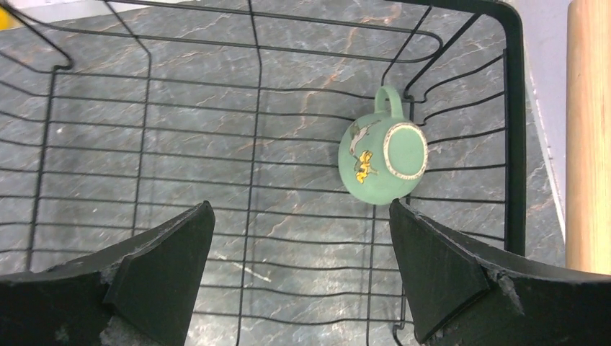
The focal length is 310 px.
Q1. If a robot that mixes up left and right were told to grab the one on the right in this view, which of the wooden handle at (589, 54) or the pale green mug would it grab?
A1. The pale green mug

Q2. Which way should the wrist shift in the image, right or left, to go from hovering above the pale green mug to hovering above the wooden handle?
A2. Right

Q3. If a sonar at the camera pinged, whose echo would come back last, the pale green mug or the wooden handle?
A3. The pale green mug

